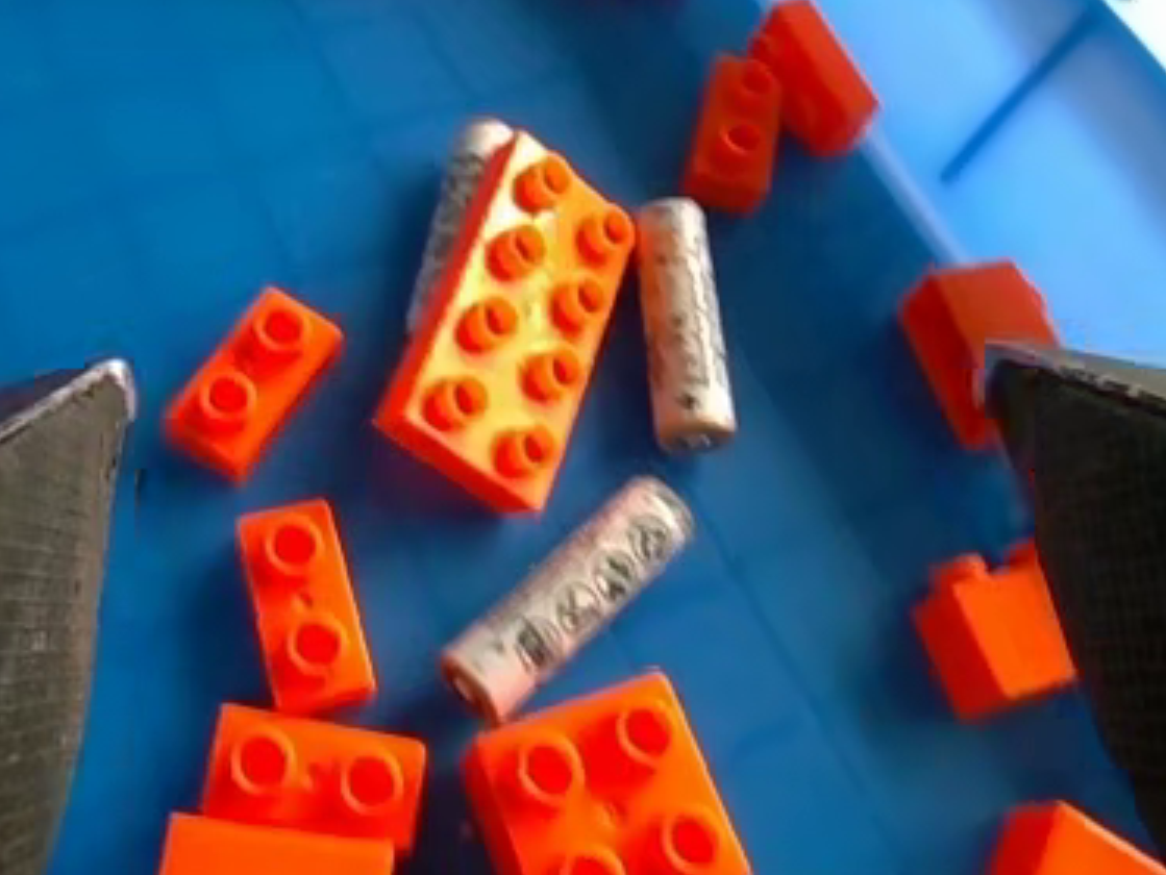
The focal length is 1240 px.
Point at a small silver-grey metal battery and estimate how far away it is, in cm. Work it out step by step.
Location: (617, 551)
Endpoints: (538, 562), (598, 626)
Size in pixels = √((598 - 538)² + (626 - 562)²) = 88 px
Real size ≈ 1.3 cm
Depth = focal length × real size / size in pixels = 1240 × 1.3 / 88 = 18.3 cm
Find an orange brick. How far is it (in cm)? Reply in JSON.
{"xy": [486, 389], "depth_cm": 19.3}
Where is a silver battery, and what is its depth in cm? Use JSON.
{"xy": [479, 139], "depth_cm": 22.2}
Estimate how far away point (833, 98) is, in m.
0.240
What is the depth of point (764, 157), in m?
0.238
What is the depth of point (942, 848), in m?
0.187
